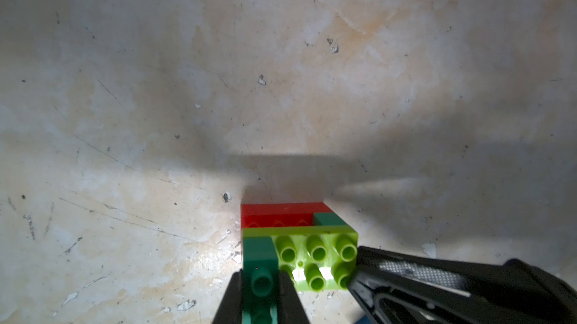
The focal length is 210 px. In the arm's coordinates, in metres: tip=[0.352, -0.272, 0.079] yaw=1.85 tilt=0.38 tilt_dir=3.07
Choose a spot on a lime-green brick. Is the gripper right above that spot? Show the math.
Lime-green brick: pixel (316, 252)
Going straight down, the gripper lands at: (252, 223)
Error right in the picture ≈ 0.029 m
Error up in the picture ≈ 0.004 m
Picture right, in the arm's axes = (cos(yaw), sin(yaw)) = (cos(1.85), sin(1.85)) = (-0.276, 0.961)
Picture up, in the arm's axes = (-sin(yaw), cos(yaw)) = (-0.961, -0.276)
Move = error right * picture right + error up * picture up = 0.029 * (-0.276, 0.961) + 0.004 * (-0.961, -0.276) = (-0.012, 0.027) m
Goal = tip + move = (0.352, -0.272) + (-0.012, 0.027) = (0.340, -0.245) m
Length of the move = sqrt((-0.012)^2 + 0.027^2) = 0.030 m
Lined up (within 0.02 m)? 0.030 >= 0.02, so no
